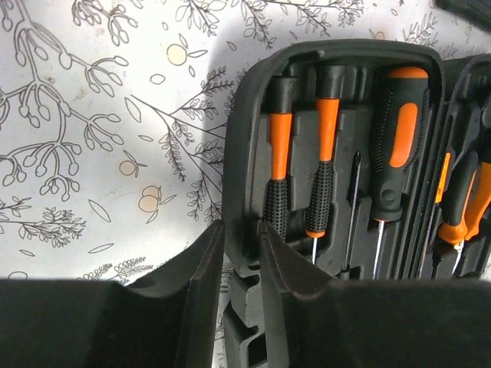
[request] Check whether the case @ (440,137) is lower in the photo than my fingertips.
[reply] No.
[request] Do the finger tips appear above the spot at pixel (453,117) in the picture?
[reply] No.
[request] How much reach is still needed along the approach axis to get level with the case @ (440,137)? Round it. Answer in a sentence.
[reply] Only counting the approach direction, the case @ (440,137) is forward of the fingertip plane by 7 centimeters.
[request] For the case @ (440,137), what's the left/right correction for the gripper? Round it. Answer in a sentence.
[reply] In the left-right direction, the case @ (440,137) is displaced from the claw by 13 centimeters right.
